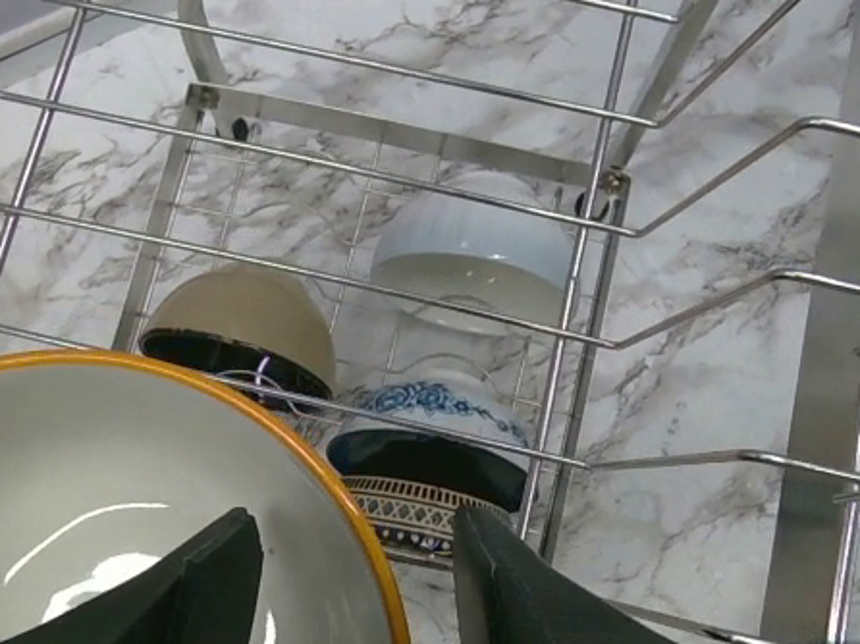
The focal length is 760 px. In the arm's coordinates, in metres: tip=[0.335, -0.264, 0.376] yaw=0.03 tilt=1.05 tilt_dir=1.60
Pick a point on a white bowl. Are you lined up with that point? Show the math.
White bowl: at (14, 484)
Going straight down, the gripper lands at: (356, 520)
Error right in the picture ≈ -0.064 m
Error up in the picture ≈ 0.006 m
Picture right, in the arm's axes = (cos(yaw), sin(yaw)) = (cos(0.03), sin(0.03)) = (1.000, 0.030)
Picture up, in the arm's axes = (-sin(yaw), cos(yaw)) = (-0.030, 1.000)
Move = error right × picture right + error up × picture up = -0.064 × (1.000, 0.030) + 0.006 × (-0.030, 1.000) = (-0.064, 0.004) m
New position = tip + move = (0.335, -0.264) + (-0.064, 0.004) = (0.271, -0.260) m
Distance to move = √((-0.064)² + 0.004²) = 0.064 m
Lined up (within 0.02 m)? 0.064 ≥ 0.02, so no
